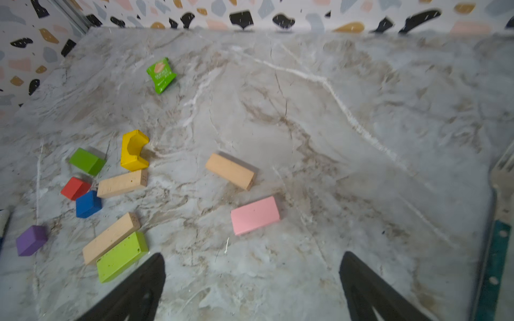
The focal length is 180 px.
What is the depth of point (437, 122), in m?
0.25
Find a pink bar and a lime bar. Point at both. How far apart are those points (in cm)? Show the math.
Pink bar: at (257, 214), depth ≈ 22.7 cm
Lime bar: at (131, 249), depth ≈ 24.0 cm
Offset in the image plane ≈ 17.5 cm
Depth offset = 24.0 - 22.7 = 1.3 cm
Distance = √(offset in the image plane² + depth offset²) = √(17.5² + 1.3²) = 17.5 cm
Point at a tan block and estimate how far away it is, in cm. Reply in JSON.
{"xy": [127, 224], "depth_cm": 25.5}
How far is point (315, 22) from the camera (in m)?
0.38
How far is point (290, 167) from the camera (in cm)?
26.0
